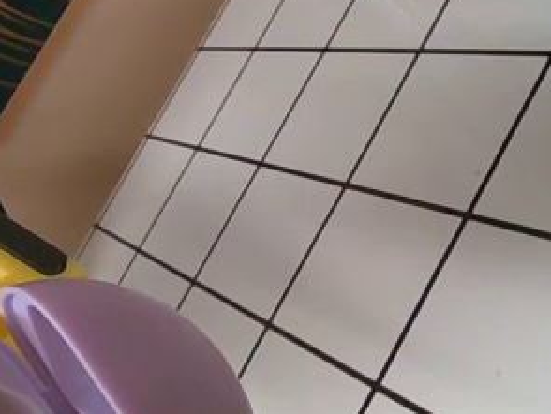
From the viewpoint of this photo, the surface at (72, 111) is 75cm away.
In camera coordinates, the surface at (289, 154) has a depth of 53cm.
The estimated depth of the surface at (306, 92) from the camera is 56cm.
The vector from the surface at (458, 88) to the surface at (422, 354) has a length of 16cm.
